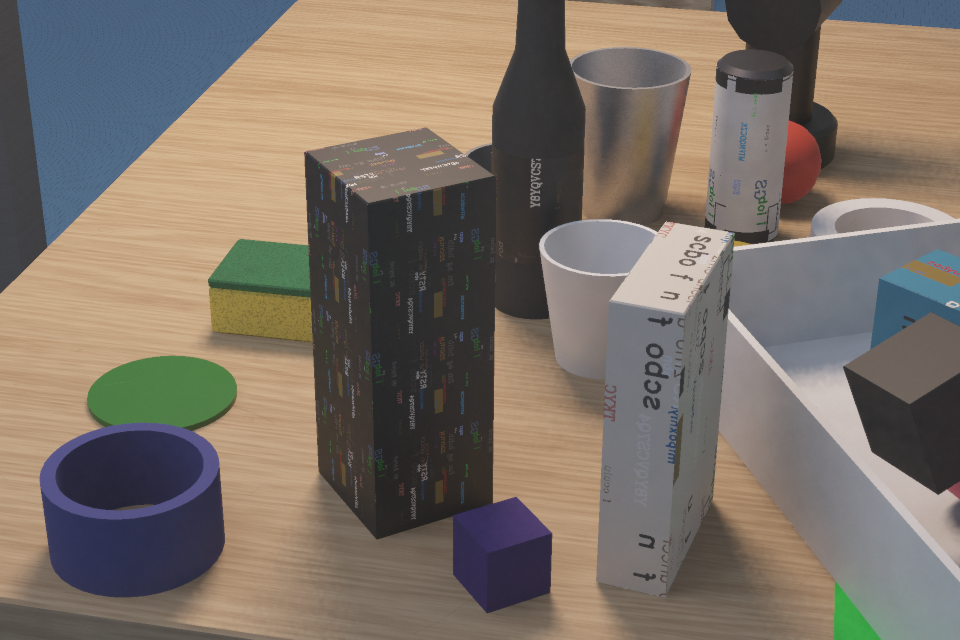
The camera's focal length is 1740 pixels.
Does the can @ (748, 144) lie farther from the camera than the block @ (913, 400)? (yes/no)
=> Yes.
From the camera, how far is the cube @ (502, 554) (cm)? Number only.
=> 86.4
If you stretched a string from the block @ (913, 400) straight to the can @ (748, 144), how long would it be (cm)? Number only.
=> 40.1
